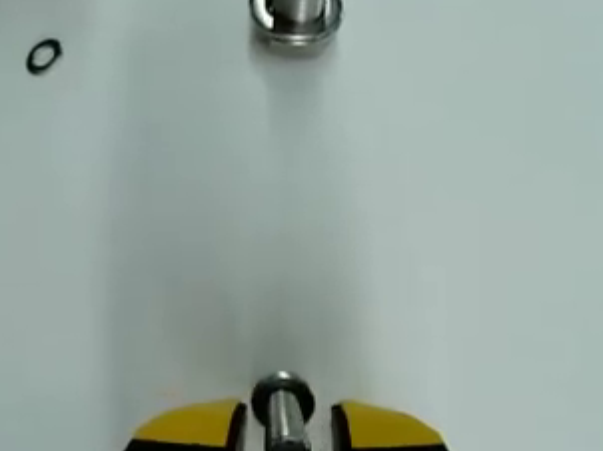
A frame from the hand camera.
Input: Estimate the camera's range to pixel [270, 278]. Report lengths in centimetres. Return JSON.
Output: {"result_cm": 14.2}
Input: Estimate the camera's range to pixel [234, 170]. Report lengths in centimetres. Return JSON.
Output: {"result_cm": 14.9}
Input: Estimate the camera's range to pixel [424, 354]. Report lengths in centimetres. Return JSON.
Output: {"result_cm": 14.1}
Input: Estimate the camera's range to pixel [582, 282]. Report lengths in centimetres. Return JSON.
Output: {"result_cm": 15.1}
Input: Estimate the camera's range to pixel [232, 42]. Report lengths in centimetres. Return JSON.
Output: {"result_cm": 16.0}
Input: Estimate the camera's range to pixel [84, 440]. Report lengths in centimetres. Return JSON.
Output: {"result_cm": 12.5}
